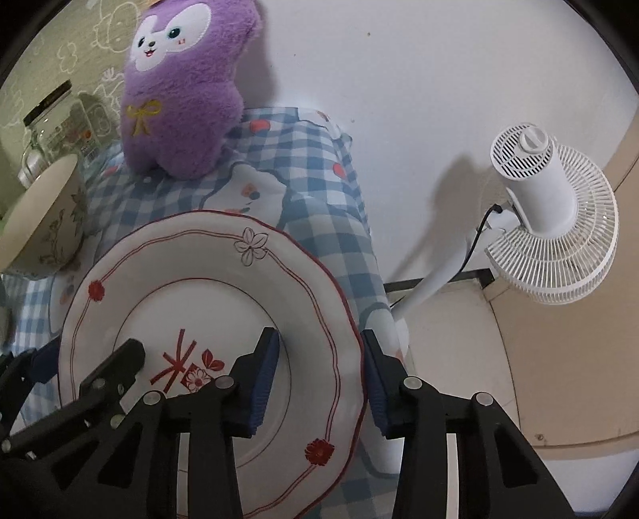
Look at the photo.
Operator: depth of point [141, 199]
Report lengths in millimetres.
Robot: I'd estimate 170 millimetres.
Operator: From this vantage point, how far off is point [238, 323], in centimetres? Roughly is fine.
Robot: Roughly 13 centimetres.
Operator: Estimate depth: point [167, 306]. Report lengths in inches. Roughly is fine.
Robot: Close to 5 inches.
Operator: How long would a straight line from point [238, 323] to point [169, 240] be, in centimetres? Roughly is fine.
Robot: Around 6 centimetres, point to point.
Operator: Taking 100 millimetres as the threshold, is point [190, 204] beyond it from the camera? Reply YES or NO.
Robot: YES
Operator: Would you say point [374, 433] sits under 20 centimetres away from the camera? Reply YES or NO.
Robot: YES
